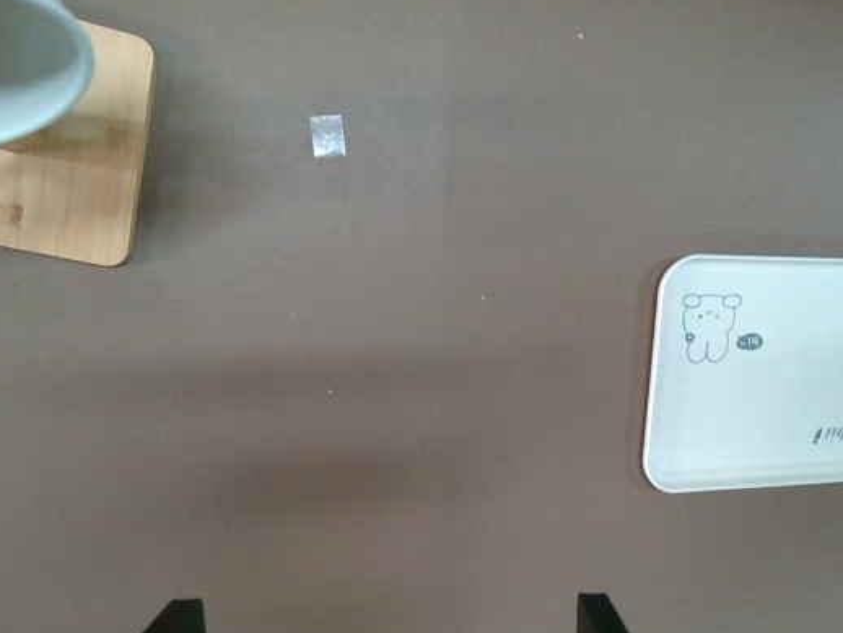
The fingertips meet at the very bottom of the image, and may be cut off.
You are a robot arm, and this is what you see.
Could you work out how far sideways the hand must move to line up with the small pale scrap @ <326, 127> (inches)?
left by 2.8 in
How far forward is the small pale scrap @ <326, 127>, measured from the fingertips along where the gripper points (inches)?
approx. 12.8 in
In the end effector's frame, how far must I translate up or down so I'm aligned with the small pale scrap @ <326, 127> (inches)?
up by 8.5 in
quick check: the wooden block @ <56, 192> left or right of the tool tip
left
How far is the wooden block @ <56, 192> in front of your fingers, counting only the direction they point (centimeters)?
approx. 28.6 cm
